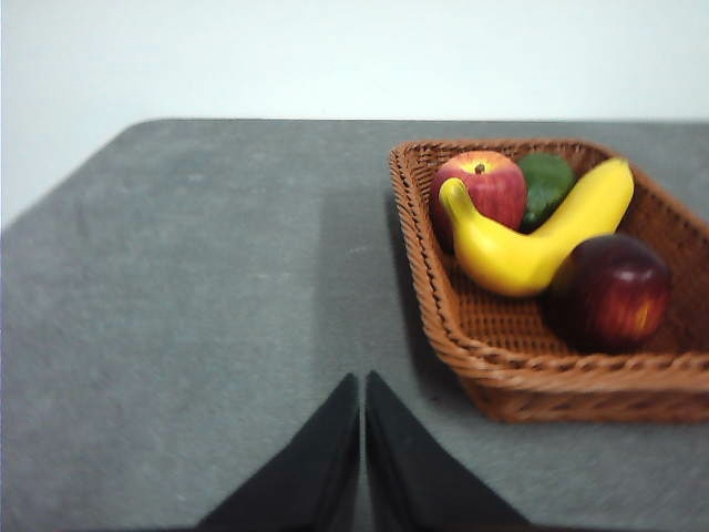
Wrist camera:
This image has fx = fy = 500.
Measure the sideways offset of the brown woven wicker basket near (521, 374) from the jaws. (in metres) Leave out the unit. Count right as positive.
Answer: +0.065
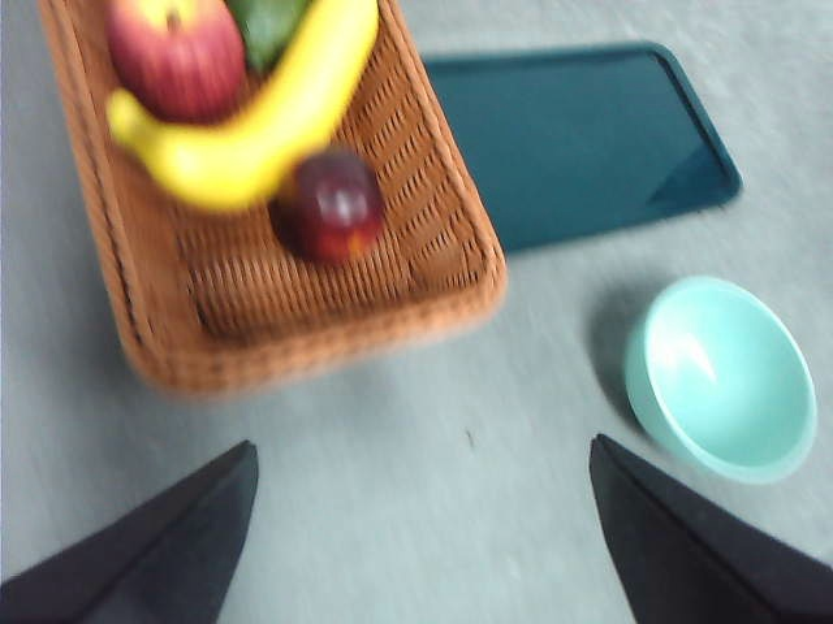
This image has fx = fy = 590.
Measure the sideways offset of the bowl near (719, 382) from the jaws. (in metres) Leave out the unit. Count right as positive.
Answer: +0.207
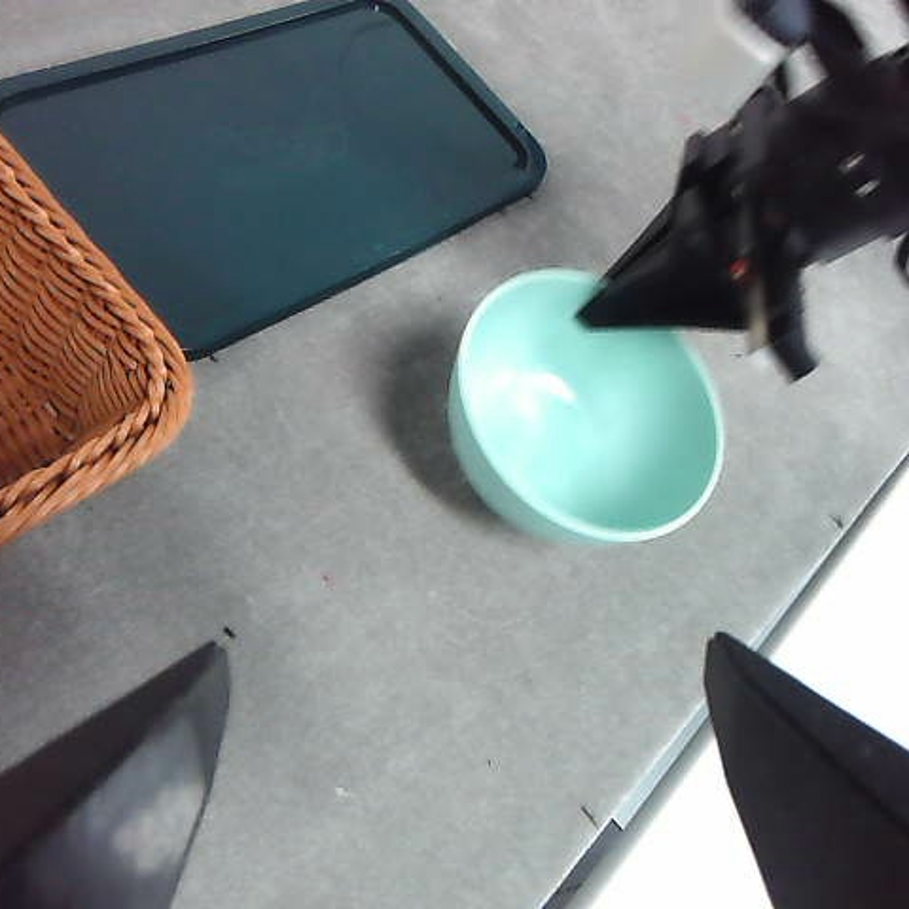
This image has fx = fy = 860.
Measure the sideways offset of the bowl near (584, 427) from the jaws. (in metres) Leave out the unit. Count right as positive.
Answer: +0.054
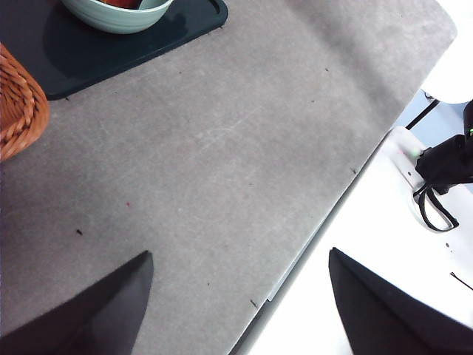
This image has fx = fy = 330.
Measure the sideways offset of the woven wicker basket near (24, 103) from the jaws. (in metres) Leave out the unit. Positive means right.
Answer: -0.146
